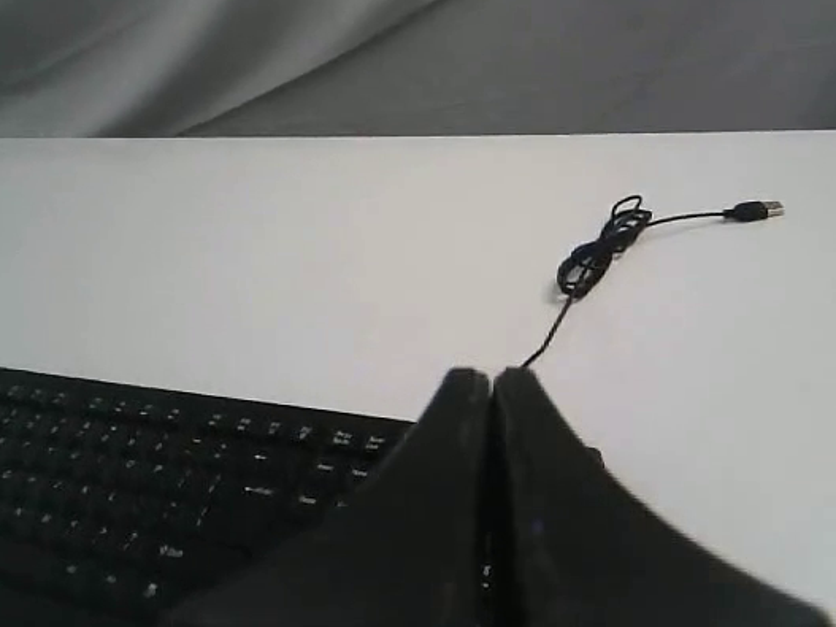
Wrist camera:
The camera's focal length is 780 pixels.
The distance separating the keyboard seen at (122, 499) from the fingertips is 35.0 centimeters.
